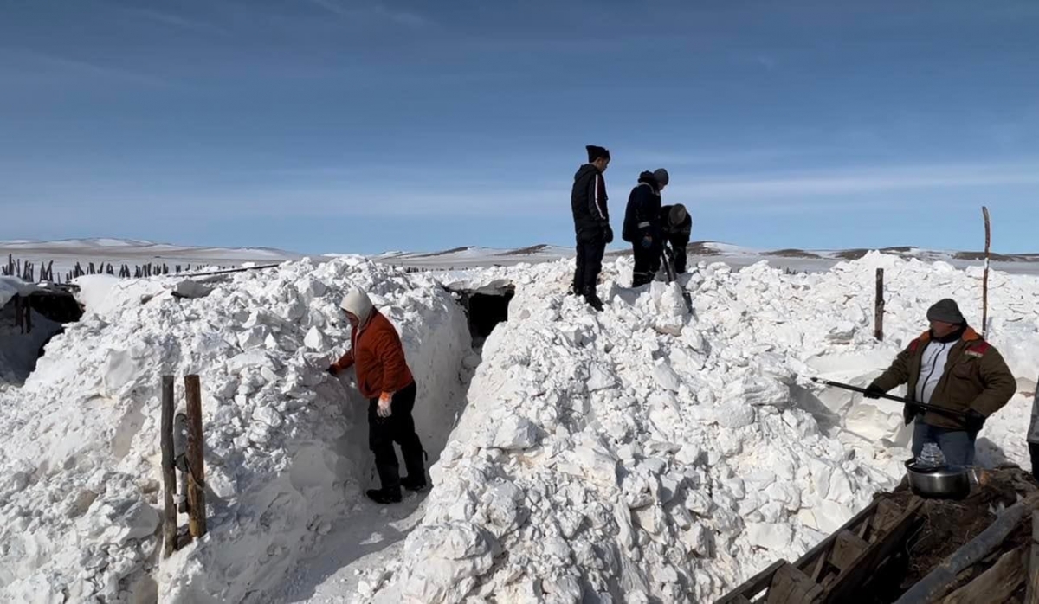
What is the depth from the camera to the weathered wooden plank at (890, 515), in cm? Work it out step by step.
Edges: (883, 496), (883, 534)
Real span across the line of sight: about 27.1 cm
Span in the image = 534 - 496 = 38 px
Focal length: about 680 px
Depth = focal length * real span / span in the image = 680 * 27.1 / 38 = 484.9 cm
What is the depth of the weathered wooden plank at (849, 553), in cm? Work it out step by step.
Edges: (857, 535), (834, 566)
Real span across the line of sight: about 25.2 cm
Span in the image = sqrt((857 - 834)^2 + (566 - 535)^2) = 39 px
Depth = focal length * real span / span in the image = 680 * 25.2 / 39 = 439.4 cm
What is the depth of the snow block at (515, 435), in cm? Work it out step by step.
Edges: (493, 435), (539, 435)
Real span across the line of sight: about 36.3 cm
Span in the image = 539 - 493 = 46 px
Depth = focal length * real span / span in the image = 680 * 36.3 / 46 = 536.6 cm
